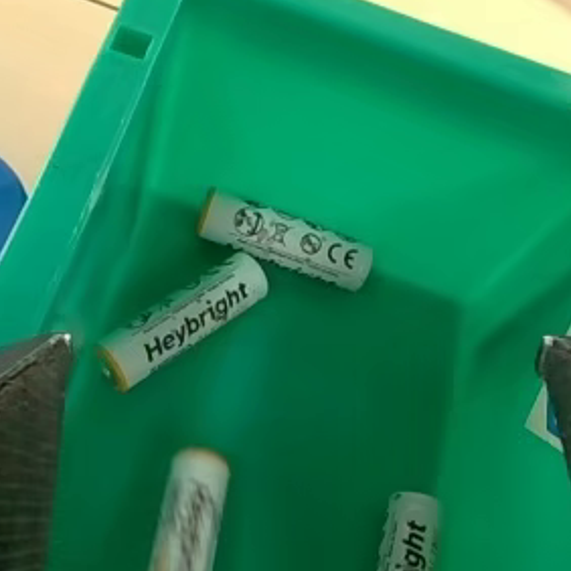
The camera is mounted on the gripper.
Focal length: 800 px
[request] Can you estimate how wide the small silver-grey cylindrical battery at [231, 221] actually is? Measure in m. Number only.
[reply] 0.014
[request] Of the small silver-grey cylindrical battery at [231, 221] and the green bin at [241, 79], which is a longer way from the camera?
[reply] small silver-grey cylindrical battery
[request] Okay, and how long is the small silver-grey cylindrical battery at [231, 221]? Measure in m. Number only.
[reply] 0.051
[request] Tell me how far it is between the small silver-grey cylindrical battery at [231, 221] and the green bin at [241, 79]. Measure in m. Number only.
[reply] 0.044
